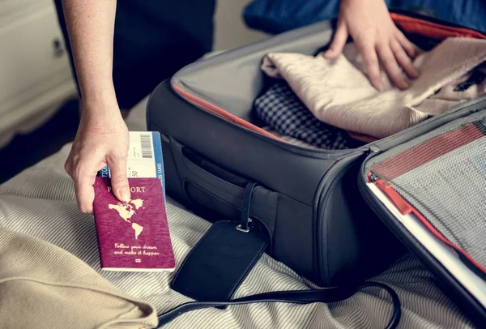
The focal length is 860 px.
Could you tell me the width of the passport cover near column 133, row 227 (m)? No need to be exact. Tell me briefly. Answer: Around 0.1 m across.
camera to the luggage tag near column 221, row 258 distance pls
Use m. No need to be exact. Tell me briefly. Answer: Close to 1.2 m.
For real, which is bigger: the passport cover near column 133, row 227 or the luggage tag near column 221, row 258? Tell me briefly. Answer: I think the luggage tag.
